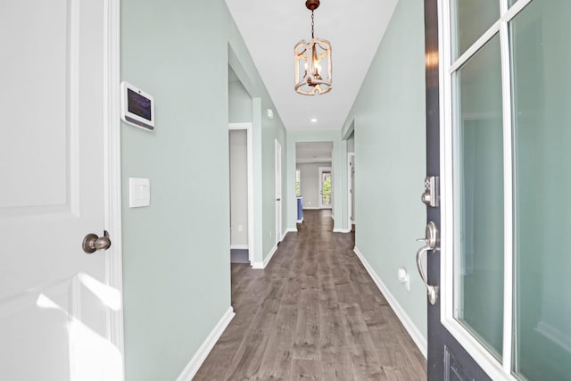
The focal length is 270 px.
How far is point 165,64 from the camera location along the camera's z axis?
1.27 metres

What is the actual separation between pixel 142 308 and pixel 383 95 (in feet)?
8.65

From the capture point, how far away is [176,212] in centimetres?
137

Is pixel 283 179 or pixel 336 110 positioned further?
pixel 283 179

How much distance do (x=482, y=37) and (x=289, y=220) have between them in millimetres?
6445

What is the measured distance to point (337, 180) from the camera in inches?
264

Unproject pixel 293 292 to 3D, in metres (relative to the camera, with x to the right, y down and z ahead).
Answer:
(0.09, 1.05, 2.77)

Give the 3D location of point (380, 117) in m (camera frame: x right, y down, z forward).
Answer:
(0.98, -0.76, 2.78)

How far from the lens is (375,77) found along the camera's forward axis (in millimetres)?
3002

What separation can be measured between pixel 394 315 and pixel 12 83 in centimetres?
257

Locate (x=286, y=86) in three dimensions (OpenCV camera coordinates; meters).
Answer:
(0.02, -1.50, 3.88)

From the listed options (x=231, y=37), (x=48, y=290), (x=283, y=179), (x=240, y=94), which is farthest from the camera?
(x=283, y=179)

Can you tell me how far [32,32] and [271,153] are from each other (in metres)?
3.83

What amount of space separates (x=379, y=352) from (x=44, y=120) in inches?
79.7

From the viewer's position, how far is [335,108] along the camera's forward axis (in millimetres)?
4926

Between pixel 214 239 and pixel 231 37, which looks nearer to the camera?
pixel 214 239

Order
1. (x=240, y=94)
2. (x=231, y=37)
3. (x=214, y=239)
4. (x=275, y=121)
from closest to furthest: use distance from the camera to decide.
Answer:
1. (x=214, y=239)
2. (x=231, y=37)
3. (x=240, y=94)
4. (x=275, y=121)

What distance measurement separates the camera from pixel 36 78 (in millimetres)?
681

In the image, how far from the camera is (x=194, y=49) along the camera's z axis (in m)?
1.60

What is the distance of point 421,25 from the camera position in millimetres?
1687

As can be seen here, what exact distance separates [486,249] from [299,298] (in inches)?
85.4

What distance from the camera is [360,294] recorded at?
2684mm
